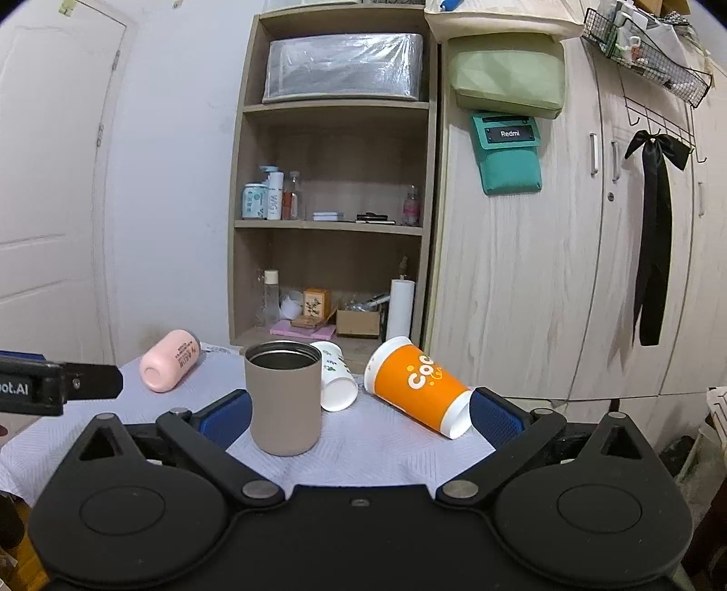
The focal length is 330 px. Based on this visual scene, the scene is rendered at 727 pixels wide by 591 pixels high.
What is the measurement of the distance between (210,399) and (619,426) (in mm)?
435

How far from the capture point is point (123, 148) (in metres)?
1.097

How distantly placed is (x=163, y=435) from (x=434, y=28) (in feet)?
2.501

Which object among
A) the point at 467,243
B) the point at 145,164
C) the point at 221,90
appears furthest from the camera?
the point at 145,164

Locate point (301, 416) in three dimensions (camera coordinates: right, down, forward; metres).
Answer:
(-0.054, 0.096, 0.307)

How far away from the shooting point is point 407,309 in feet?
2.766

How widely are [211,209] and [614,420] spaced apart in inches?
51.43

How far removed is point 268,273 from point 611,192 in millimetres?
932

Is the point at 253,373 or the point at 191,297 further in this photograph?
the point at 191,297

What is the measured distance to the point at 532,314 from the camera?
68.0 centimetres

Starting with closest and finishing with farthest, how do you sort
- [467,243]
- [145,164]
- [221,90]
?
[467,243]
[221,90]
[145,164]

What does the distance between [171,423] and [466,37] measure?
30.14 inches

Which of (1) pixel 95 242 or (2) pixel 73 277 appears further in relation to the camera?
(1) pixel 95 242

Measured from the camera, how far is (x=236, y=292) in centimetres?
85.0

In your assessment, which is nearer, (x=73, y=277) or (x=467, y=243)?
(x=467, y=243)

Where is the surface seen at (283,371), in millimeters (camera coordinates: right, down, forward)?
(-65, 49, 286)

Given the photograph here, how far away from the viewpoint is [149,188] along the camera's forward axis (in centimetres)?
114.1

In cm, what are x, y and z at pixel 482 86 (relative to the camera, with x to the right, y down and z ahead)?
(23.4, -43.0, 49.9)

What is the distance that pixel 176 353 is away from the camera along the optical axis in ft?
1.372

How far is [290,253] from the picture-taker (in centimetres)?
105.6

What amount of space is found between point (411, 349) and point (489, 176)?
421 mm

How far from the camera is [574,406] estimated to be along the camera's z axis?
72.1 cm

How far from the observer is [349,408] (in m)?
0.423
